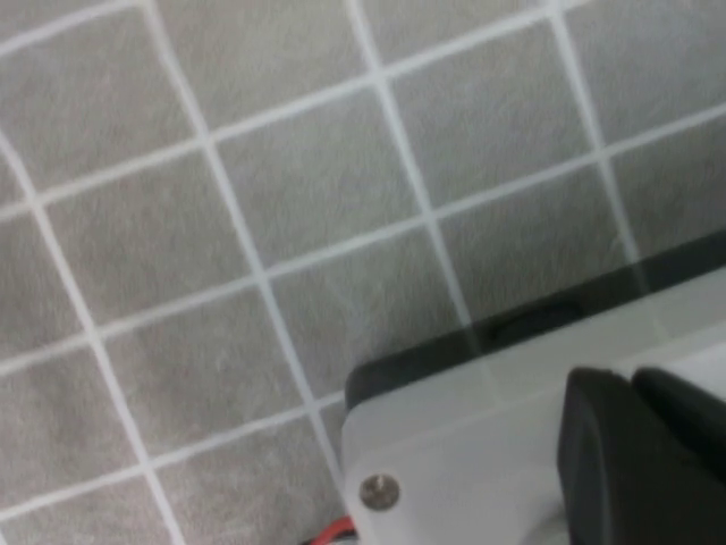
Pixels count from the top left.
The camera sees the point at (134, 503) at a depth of nineteen centimetres.
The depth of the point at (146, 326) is eighteen centimetres.
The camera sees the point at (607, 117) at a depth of seventeen centimetres.
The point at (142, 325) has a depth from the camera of eighteen centimetres.
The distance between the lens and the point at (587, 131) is seventeen centimetres.
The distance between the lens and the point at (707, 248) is eighteen centimetres.
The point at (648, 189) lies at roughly seventeen centimetres from the camera.
